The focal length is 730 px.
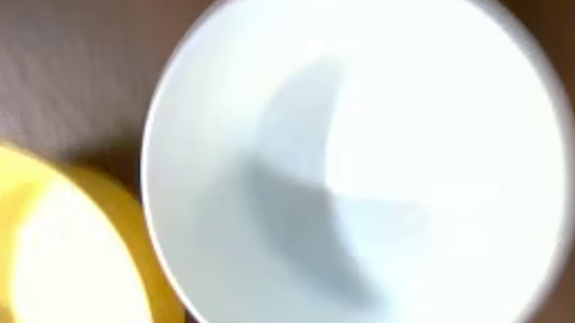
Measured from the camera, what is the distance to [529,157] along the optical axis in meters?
0.20

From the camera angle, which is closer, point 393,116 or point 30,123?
point 393,116

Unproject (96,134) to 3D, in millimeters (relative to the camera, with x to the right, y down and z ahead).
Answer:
(-65, -9, 276)

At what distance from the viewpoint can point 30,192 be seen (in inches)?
11.10

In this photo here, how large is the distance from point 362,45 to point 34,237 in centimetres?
14.2

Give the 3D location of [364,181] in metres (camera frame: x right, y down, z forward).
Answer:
(0.026, 0.007, 0.243)

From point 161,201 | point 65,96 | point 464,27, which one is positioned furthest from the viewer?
point 65,96

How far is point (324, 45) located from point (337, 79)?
13mm

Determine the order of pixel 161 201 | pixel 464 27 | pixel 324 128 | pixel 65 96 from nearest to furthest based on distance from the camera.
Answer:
1. pixel 464 27
2. pixel 161 201
3. pixel 324 128
4. pixel 65 96

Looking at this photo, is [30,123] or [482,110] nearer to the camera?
[482,110]

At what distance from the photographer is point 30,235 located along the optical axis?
0.29 meters

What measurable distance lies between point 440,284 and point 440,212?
2.4 centimetres

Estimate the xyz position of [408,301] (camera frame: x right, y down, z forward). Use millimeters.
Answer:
(40, 46, 234)

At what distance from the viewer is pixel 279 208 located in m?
0.25

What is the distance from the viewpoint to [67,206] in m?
0.28

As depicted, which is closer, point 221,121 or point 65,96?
point 221,121

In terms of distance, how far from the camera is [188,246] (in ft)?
0.73

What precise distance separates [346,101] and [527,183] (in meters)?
0.07

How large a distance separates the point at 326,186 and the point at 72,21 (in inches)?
4.18

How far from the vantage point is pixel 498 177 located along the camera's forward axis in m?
0.22

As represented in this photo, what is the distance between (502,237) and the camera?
0.21 m

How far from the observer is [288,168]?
0.25 metres

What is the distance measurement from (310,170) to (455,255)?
0.185 feet
